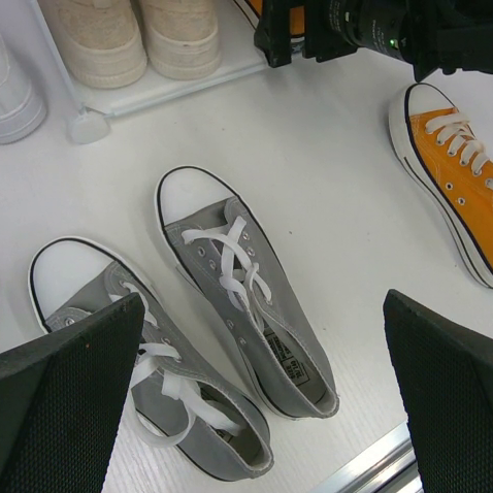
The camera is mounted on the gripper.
Question: Counting everything to the gripper's left as seen by the camera, is the cream fabric shoe @ [182, 26] one of the things counted?
Answer: Yes

Question: From the camera's view, if the gripper moved a little leftward, would the space between it and the cream fabric shoe @ [182, 26] get smaller or larger?
Answer: Smaller

Question: Scanning this photo from top to bottom, which of the cream fabric shoe @ [182, 26] or the sneaker @ [214, 236] do you reach last?
Answer: The sneaker

